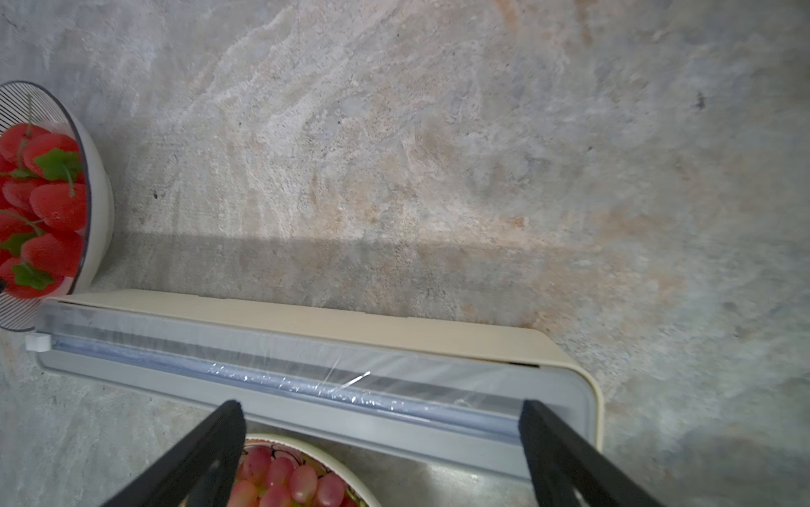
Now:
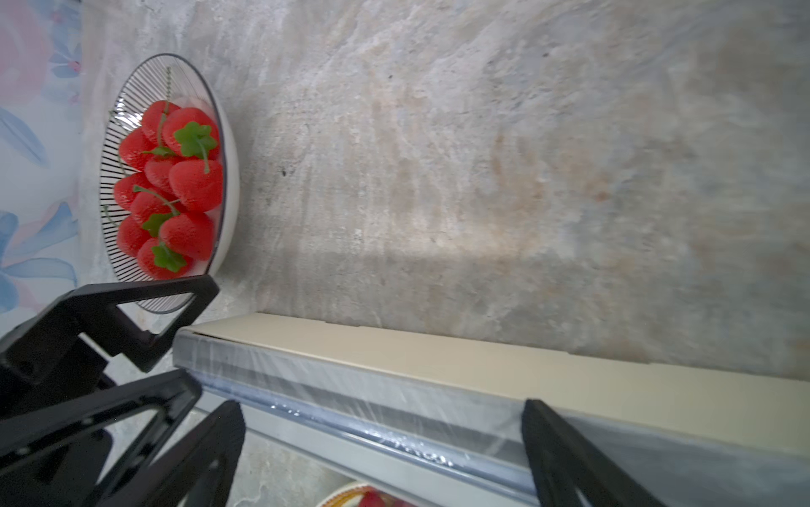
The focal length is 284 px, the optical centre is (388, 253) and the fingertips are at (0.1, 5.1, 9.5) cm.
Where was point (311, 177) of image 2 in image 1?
[180, 200]
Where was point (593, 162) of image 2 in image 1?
[368, 198]
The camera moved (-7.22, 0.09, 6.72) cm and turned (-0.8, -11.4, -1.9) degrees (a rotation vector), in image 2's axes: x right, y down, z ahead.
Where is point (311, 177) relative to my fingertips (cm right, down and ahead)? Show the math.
Match in image 1: (180, 200)
Lens distortion: small
Without the rotation = (180, 200) rotated by (0.8, 11.4, 1.9) degrees = (258, 197)
Disparity in x = 258 − 311 = -53 px
Pixels from centre = 258 − 388 = -130 px
Depth = (focal length × move right − pixels from centre × move ahead) / disparity = (284 × (-7.22) − (-130) × 6.72) / (-53) = (-2050.48 − (-873.6)) / (-53) = -1176.88 / (-53) = 22.2 cm
Right of the camera ≈ -6.0 cm
Down from the camera ≈ -5.5 cm
Offset = (right, down, depth) − fingertips = (-6.0, -5.5, 22.2) − (0.1, 5.1, 9.5) = (-6.1, -10.6, 12.7) cm
Between the fingers? no
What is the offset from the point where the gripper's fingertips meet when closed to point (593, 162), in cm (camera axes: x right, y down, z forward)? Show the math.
Match in image 1: (368, 198)
Lens distortion: small
Without the rotation = (368, 198) rotated by (0.8, 11.4, 1.9) degrees = (427, 194)
Disparity in x = 427 − 593 = -166 px
Pixels from centre = 427 − 388 = 39 px
Depth = (focal length × move right − pixels from centre × move ahead) / disparity = (284 × (-7.22) − 39 × 6.72) / (-166) = (-2050.48 − 262.08) / (-166) = -2312.56 / (-166) = 13.9 cm
Right of the camera ≈ 10.1 cm
Down from the camera ≈ -4.1 cm
Offset = (right, down, depth) − fingertips = (10.1, -4.1, 13.9) − (0.1, 5.1, 9.5) = (10.0, -9.2, 4.4) cm
Between the fingers? no
